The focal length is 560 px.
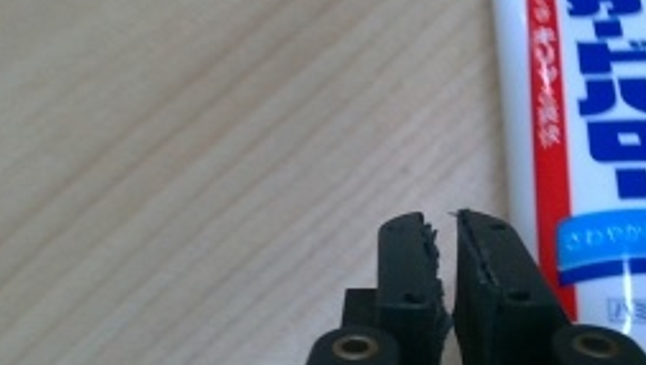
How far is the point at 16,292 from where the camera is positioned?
6.11 inches

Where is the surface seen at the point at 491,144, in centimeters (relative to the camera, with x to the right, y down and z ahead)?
(4.7, -1.1, 15.0)

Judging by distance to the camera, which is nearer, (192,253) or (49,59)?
(192,253)

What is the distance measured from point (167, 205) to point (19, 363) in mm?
54

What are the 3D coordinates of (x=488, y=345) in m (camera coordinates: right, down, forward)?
(0.023, 0.022, 0.072)

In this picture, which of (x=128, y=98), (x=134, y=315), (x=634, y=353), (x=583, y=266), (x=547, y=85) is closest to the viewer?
(x=634, y=353)

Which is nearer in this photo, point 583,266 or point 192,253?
point 583,266

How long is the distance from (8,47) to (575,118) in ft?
0.560

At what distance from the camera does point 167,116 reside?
6.68 inches

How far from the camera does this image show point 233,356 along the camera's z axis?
13.9cm

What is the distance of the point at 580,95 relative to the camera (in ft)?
0.404

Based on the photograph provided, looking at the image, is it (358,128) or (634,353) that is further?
(358,128)

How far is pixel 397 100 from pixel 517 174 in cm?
4.9

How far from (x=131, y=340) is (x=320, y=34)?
0.102 m

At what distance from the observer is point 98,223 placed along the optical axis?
159mm

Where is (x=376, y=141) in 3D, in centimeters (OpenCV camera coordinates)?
(1.5, -1.1, 15.6)

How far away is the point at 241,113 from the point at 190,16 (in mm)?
40

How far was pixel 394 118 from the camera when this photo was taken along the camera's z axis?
15.8cm

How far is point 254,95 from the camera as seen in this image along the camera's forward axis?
6.61 inches

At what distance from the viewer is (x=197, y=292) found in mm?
147

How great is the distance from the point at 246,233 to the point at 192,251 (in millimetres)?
15

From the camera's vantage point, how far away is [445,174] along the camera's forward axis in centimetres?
14.9

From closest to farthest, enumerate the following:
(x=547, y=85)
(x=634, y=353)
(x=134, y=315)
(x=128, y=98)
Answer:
(x=634, y=353) → (x=547, y=85) → (x=134, y=315) → (x=128, y=98)
